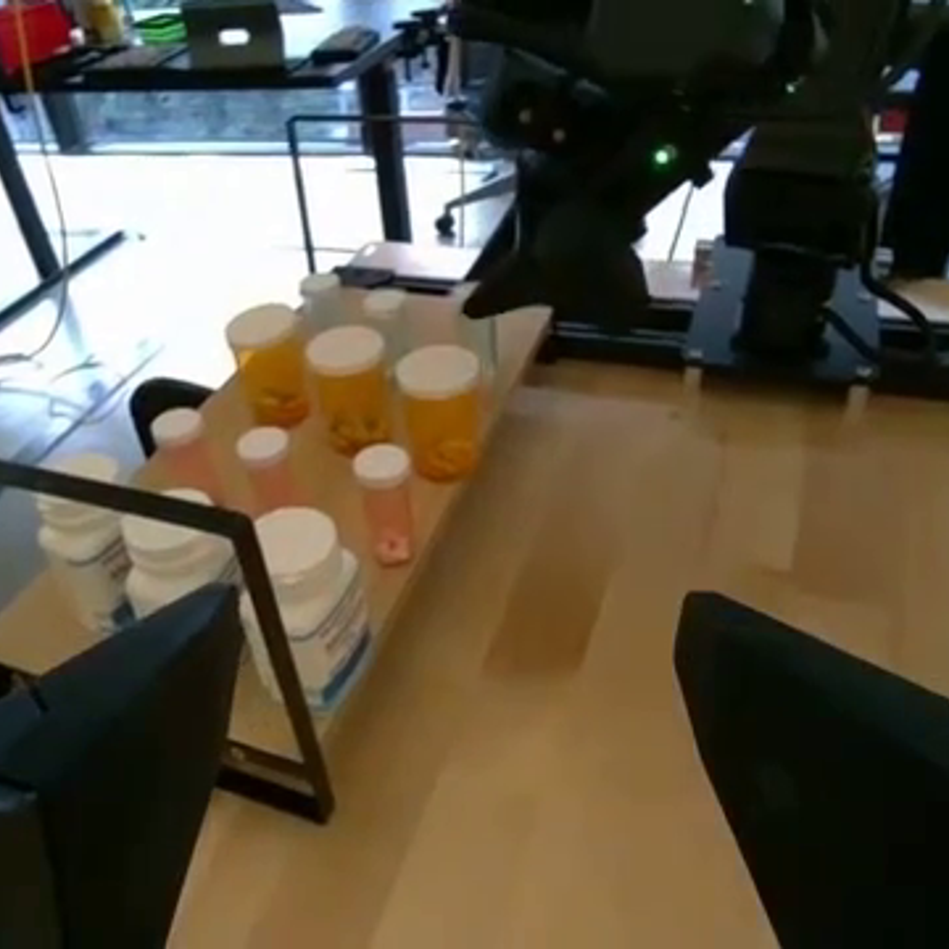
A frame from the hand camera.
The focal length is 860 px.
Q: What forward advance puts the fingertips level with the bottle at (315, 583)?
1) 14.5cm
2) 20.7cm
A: 2)
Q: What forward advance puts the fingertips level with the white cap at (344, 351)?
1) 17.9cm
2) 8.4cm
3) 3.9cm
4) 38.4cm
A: 4)
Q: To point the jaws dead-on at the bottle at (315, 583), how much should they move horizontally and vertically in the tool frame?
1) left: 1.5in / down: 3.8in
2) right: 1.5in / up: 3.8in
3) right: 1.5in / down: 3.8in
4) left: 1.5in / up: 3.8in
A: 1)
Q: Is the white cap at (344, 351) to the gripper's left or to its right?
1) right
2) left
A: 2)
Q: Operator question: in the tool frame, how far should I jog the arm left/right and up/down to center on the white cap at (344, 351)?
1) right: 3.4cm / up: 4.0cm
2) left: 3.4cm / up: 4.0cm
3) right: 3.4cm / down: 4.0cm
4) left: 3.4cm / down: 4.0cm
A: 4)
